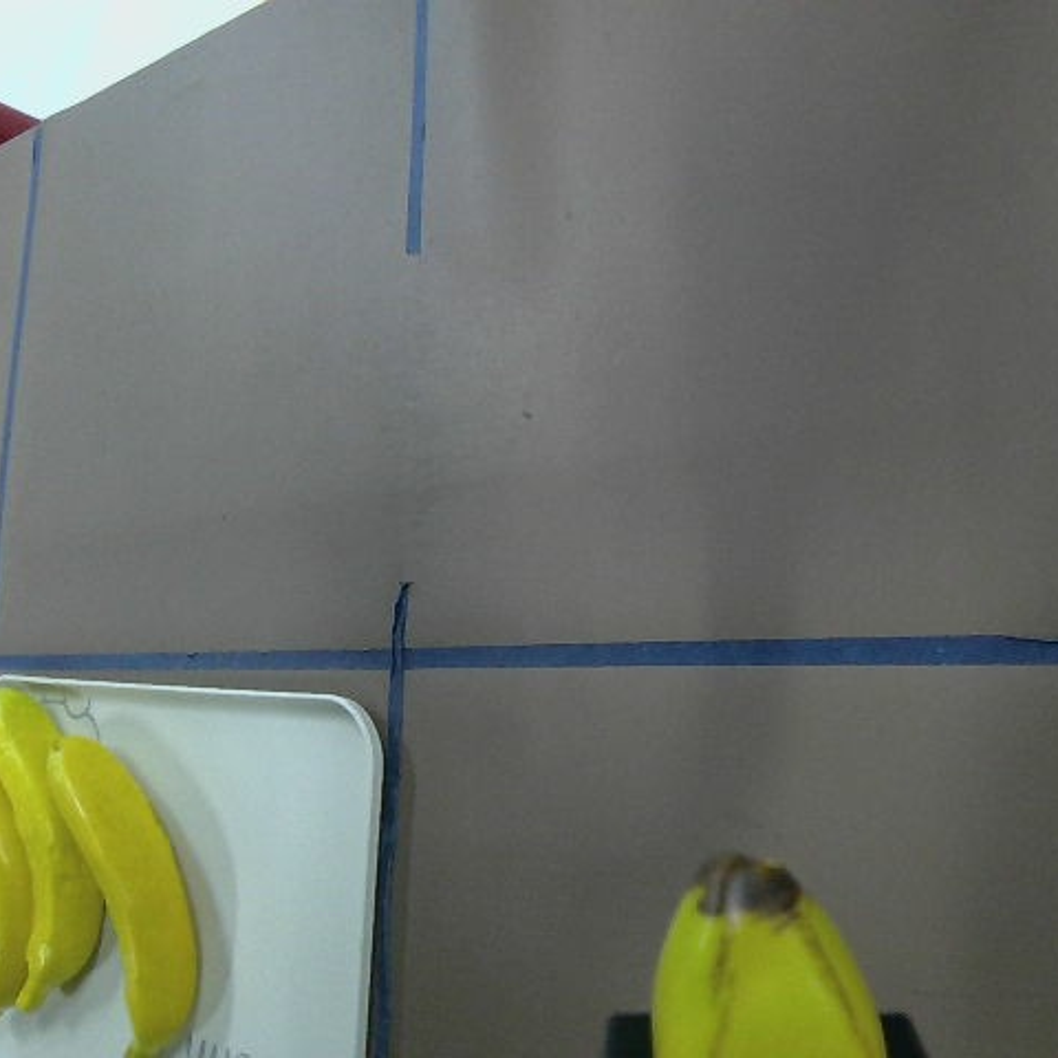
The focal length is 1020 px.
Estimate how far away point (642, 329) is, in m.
0.441
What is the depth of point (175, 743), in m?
0.577
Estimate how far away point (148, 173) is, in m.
0.677
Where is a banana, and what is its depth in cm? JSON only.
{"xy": [759, 979], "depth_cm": 12.6}
